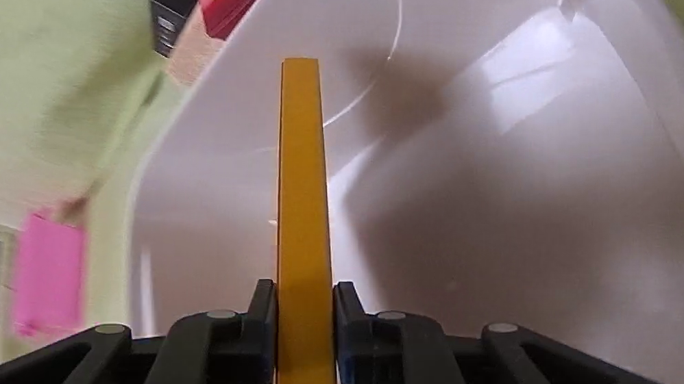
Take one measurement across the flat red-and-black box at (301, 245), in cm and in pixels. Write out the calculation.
Real size ≈ 1.4 cm
Opposite edges: (276, 245), (330, 245)
Apparent size = 330 - 276 = 54 px
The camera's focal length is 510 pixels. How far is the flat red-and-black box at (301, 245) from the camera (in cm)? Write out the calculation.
Distance = focal length × real size / apparent size = 510 × 1.4 / 54 = 13.2 cm
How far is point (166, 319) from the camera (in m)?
0.281
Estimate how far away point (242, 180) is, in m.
0.303
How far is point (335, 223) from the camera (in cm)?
30.6
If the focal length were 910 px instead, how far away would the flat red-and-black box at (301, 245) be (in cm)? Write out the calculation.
Distance = focal length × real size / apparent size = 910 × 1.4 / 54 = 23.6 cm
